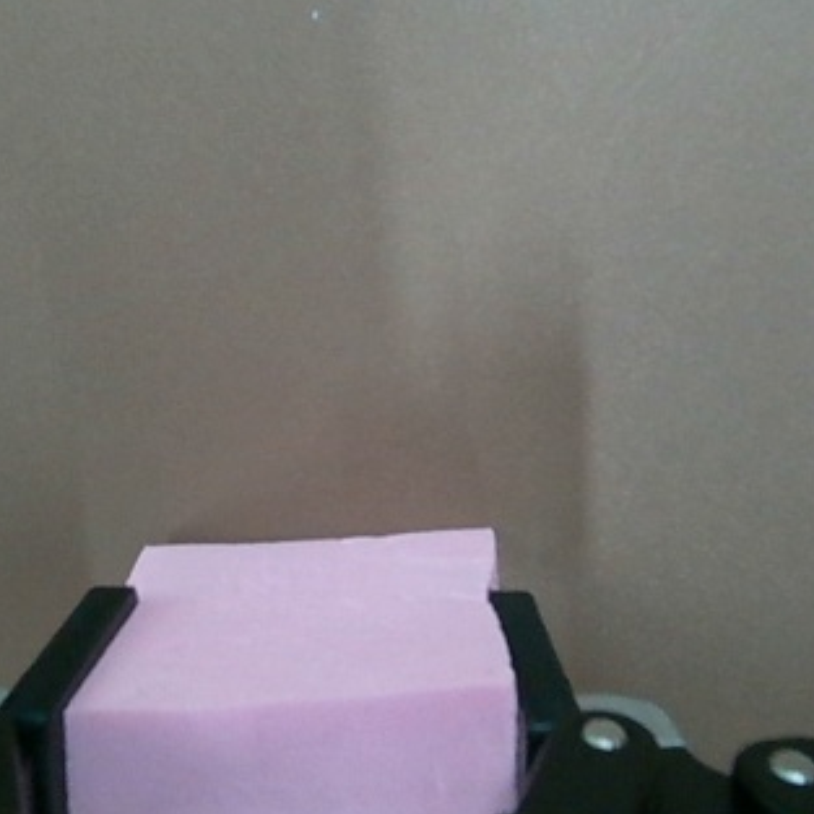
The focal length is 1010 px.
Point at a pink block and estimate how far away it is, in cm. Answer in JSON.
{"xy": [292, 737], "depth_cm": 11.8}
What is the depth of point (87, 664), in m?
0.13
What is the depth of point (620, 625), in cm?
17.9
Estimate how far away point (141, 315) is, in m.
0.18
